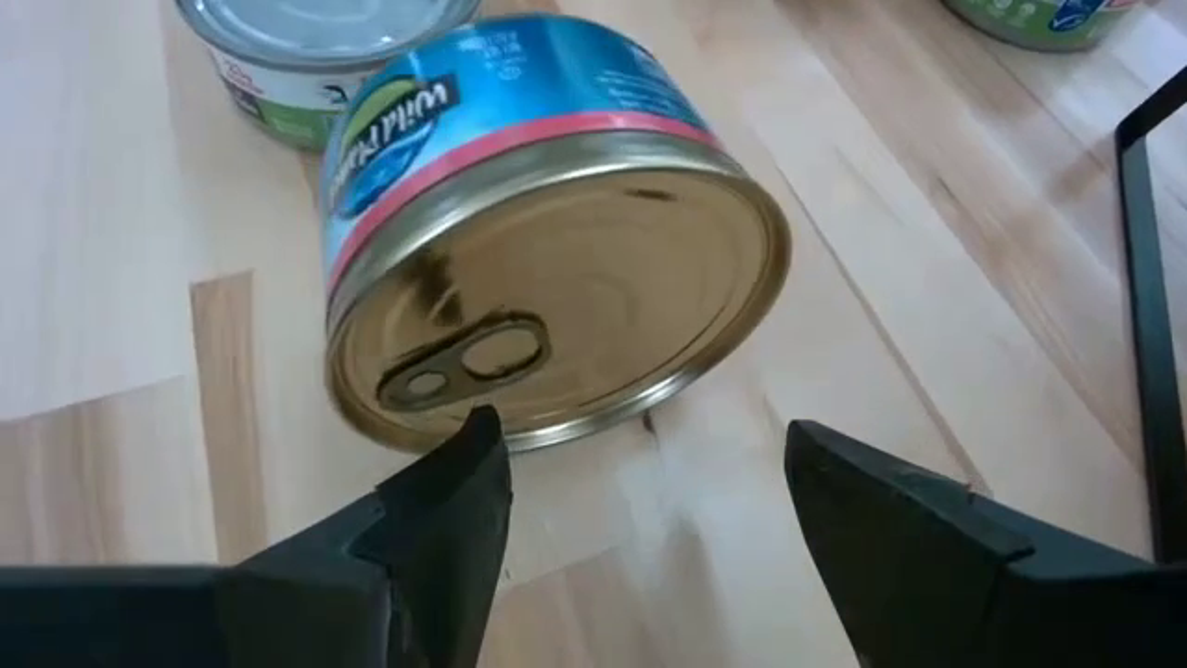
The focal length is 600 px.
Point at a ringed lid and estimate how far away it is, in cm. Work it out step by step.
Pixel: (553, 308)
Opposite edges: (331, 388), (768, 197)
Span in the image = sqrt((768 - 331)**2 + (388 - 197)**2) = 477 px
True span ~ 7.5 cm
Distance = focal length * true span / span in the image = 600 * 7.5 / 477 = 9.4 cm
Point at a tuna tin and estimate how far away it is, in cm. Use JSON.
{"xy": [1028, 28], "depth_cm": 23.7}
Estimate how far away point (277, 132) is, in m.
0.18
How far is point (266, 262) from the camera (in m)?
0.16
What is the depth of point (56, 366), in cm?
14.4
